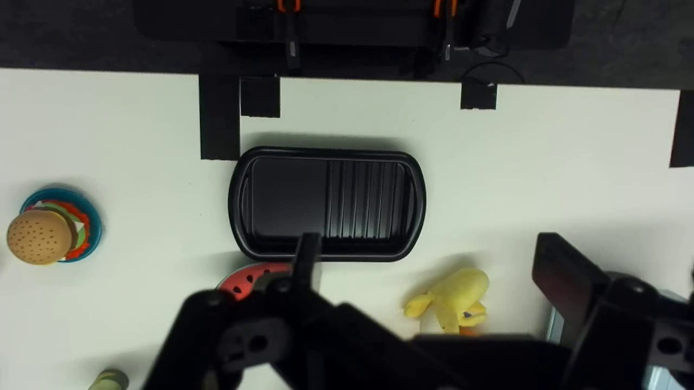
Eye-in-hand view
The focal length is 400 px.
- Where in the image can you see the black pan?
- [325, 202]
